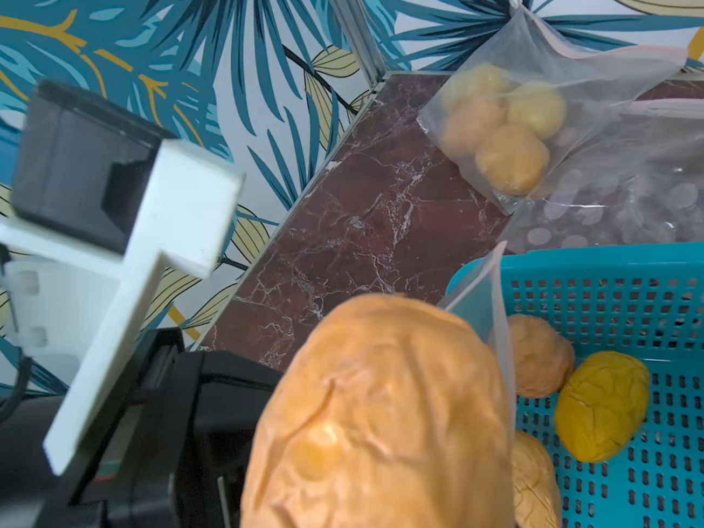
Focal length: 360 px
After spinning the image half a turn, is the yellow potato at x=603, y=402 on the left-hand side?
yes
Which half of the picture (right or left) would you mask so that the yellow potato stays visible?
left
